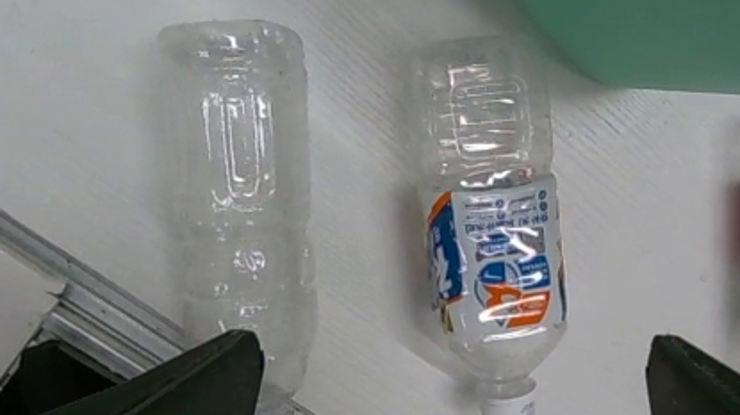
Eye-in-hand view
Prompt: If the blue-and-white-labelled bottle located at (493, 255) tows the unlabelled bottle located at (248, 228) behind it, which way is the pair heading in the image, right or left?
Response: right

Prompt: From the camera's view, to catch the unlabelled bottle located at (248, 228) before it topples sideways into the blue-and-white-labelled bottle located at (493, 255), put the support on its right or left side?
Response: right

